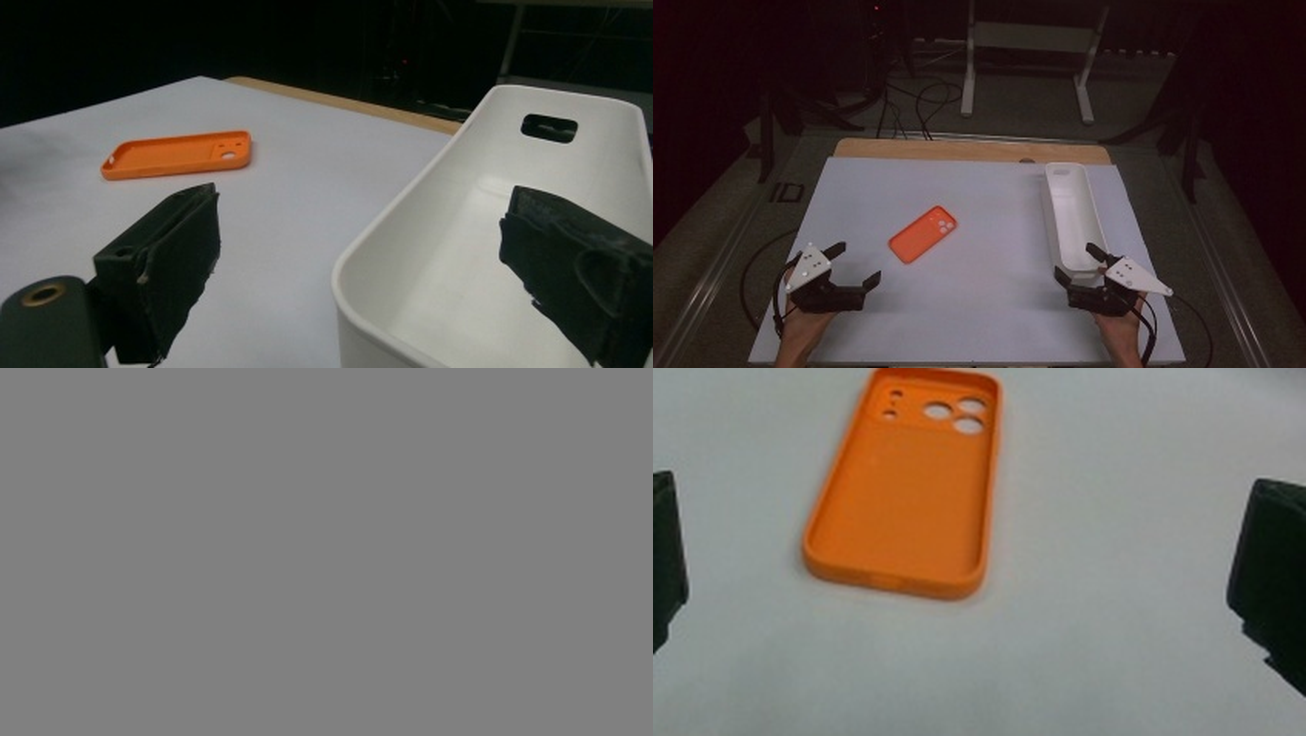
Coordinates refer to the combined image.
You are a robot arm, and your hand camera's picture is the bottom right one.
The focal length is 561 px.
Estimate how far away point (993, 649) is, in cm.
20.2
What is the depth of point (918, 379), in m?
0.33
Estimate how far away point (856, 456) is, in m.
0.28
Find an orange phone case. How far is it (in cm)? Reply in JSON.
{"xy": [908, 477], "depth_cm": 26.9}
